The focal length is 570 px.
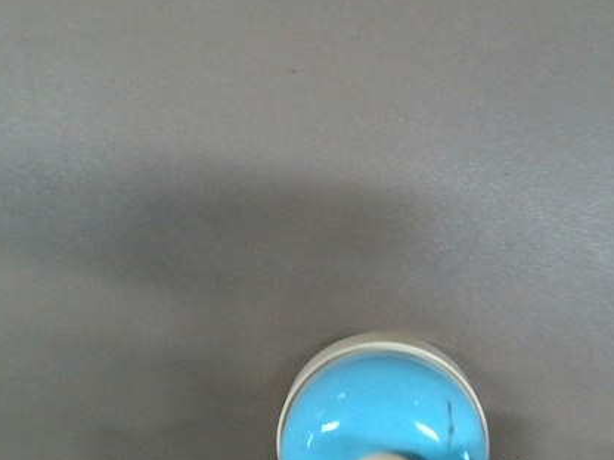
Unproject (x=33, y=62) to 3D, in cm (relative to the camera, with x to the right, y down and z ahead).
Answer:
(-8.6, -5.3, 19.4)

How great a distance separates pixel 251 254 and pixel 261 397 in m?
0.046

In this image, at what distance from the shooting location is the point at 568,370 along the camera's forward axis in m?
0.167

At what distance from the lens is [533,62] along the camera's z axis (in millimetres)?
169

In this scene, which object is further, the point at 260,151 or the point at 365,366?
the point at 260,151

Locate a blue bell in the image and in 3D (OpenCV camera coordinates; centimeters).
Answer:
(381, 445), at (1.9, 5.6, 14.2)

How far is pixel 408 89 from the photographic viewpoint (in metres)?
0.175

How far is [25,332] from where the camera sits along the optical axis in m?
0.196

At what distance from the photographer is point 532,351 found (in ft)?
0.555

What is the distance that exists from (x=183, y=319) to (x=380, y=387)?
7.2 cm

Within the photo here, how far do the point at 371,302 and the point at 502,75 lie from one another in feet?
0.263

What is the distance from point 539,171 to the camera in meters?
0.169

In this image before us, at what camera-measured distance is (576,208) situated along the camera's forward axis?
0.167m

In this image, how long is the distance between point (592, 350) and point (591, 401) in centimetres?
1.6

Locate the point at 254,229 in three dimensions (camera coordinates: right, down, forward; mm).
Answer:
(-16, 0, 183)

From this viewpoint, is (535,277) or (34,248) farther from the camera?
(34,248)

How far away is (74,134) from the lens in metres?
0.192
